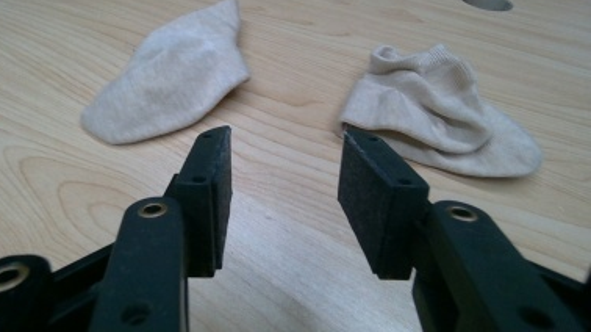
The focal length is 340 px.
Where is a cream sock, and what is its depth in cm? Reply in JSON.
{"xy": [415, 101], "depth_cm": 19.1}
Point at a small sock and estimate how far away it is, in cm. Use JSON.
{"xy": [186, 68], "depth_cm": 19.7}
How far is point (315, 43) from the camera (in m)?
0.266
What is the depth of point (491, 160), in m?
0.170
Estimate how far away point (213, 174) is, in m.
0.077
